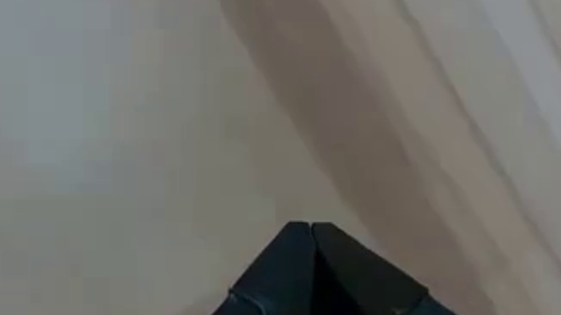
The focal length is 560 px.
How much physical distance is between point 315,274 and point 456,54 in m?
0.12

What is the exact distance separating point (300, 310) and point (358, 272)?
0.01 m

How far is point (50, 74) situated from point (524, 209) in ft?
0.52

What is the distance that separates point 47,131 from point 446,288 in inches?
5.42

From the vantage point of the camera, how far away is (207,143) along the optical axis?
175mm

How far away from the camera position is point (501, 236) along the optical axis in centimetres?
18.8

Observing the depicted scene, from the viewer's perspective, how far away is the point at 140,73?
17.2 cm

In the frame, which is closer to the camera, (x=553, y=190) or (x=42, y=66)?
(x=42, y=66)

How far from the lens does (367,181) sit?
18.2cm

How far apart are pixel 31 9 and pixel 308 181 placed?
0.10 metres

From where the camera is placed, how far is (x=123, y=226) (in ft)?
0.57

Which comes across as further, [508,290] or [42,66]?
[508,290]

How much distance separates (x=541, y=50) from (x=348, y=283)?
143 mm

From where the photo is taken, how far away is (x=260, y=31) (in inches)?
6.91

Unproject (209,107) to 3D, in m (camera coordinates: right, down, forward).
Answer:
(-0.023, -0.016, 0.175)

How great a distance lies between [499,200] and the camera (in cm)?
18.8

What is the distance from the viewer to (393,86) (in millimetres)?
182

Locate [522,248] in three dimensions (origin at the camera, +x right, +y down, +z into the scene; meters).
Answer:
(0.080, 0.030, 0.190)

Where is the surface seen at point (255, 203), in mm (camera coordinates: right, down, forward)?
(-8, 15, 178)

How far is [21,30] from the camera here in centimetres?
16.6
